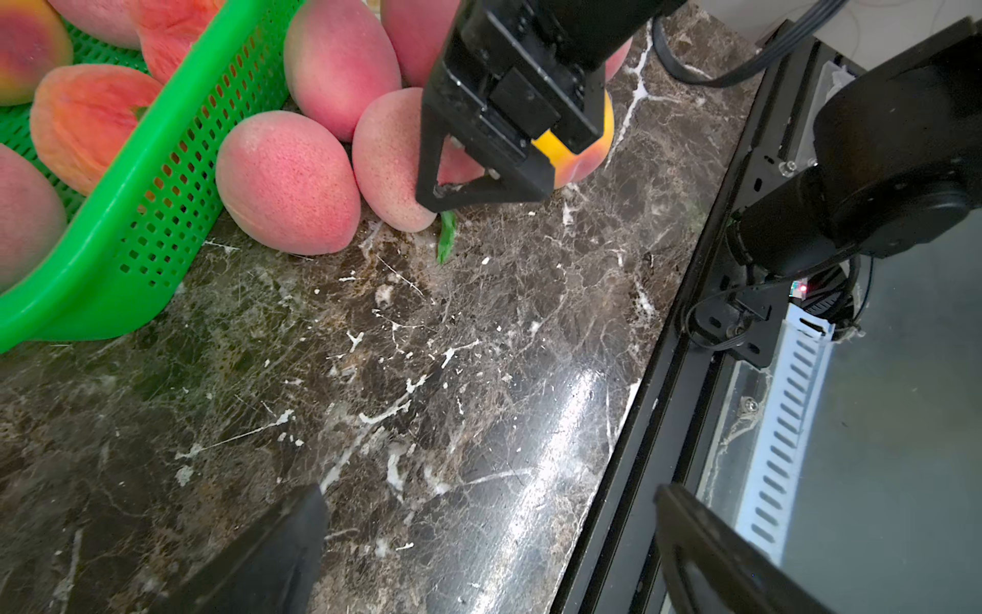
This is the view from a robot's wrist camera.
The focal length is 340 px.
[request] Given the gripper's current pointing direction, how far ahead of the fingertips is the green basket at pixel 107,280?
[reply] 8.4 cm
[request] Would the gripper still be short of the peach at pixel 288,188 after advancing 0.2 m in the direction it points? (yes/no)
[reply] no
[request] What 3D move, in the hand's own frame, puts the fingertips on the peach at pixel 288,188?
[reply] left by 10.6 cm, up by 5.7 cm and forward by 12.7 cm
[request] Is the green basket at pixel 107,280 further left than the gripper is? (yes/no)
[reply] yes
